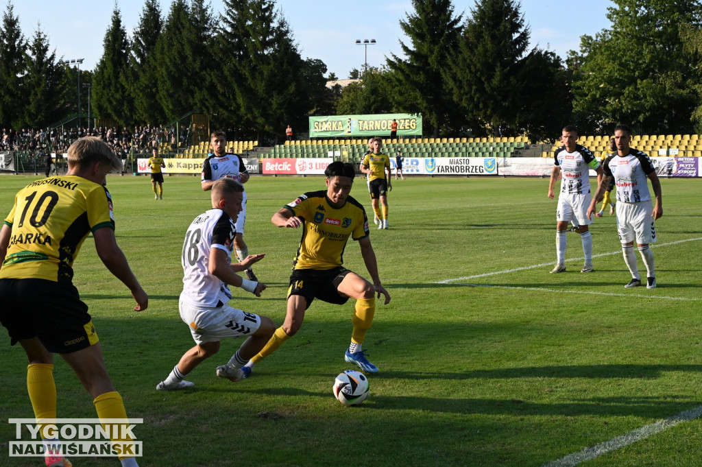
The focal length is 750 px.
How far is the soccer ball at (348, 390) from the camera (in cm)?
559.8
